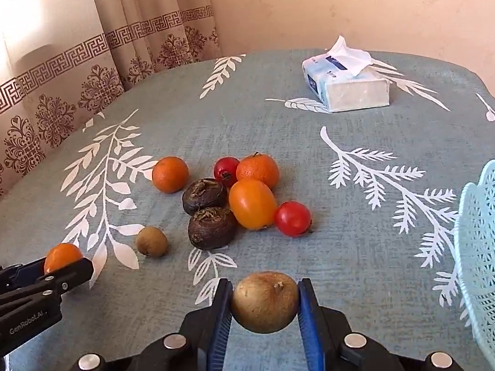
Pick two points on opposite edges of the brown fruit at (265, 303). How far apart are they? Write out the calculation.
Real size ≈ 2.5 cm
Edge pixels: (265, 271), (265, 334)
Size in the image = 334 - 271 = 63 px
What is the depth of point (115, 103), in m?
0.53
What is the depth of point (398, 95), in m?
0.36
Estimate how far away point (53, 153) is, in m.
0.42
